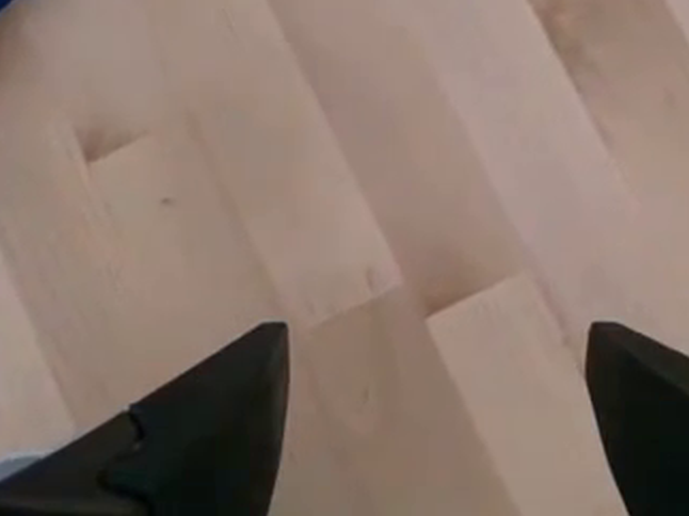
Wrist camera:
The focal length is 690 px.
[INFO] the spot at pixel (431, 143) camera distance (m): 0.271
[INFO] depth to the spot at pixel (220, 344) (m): 0.276
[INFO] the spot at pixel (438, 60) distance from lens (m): 0.272
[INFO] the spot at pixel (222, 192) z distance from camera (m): 0.279
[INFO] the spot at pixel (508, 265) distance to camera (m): 0.265
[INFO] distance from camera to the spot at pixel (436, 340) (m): 0.267
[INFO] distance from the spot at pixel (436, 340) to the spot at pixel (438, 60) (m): 0.110
